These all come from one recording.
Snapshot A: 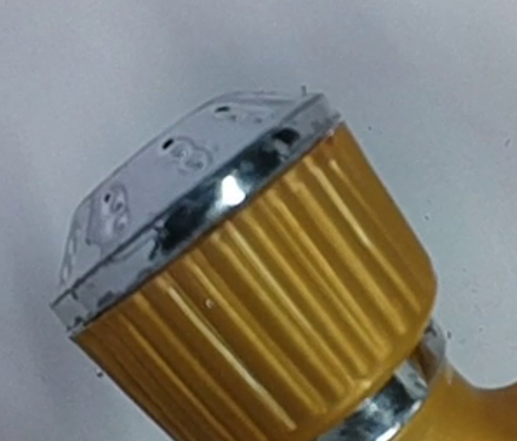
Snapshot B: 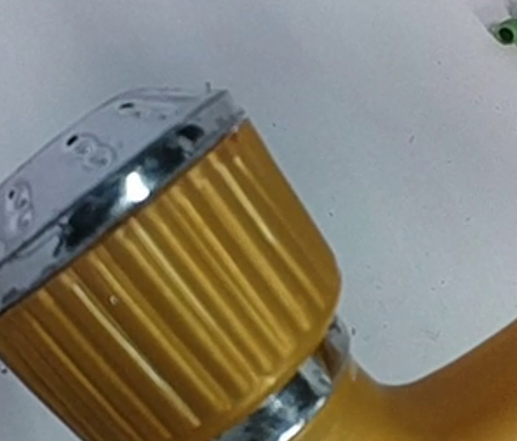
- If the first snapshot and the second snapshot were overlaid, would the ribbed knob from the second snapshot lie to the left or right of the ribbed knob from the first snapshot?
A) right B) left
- B
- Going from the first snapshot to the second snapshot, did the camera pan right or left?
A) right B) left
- A
